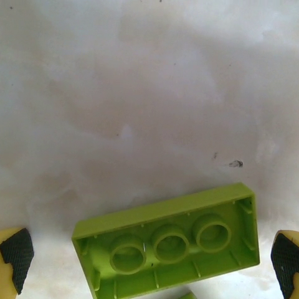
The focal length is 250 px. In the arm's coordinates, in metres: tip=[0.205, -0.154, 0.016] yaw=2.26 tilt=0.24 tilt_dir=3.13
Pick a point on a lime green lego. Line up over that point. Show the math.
Lime green lego: pixel (169, 239)
Spot straight below the gripper: (151, 240)
Error right in the image ≈ 0.006 m
Error up in the image ≈ 0.000 m
Image right, in the arm's axes = (cos(yaw), sin(yaw)) = (cos(2.26), sin(2.26)) = (-0.636, 0.772)
Image up, in the arm's axes = (-sin(yaw), cos(yaw)) = (-0.772, -0.636)
Move = error right × image right + error up × image up = 0.006 × (-0.636, 0.772) + 0.000 × (-0.772, -0.636) = (-0.004, 0.005) m
New position = tip + move = (0.205, -0.154) + (-0.004, 0.005) = (0.201, -0.149) m
Length of the move = √((-0.004)² + 0.005²) = 0.006 m
Lined up before the move (within 0.02 m)? 0.006 < 0.02, so yes
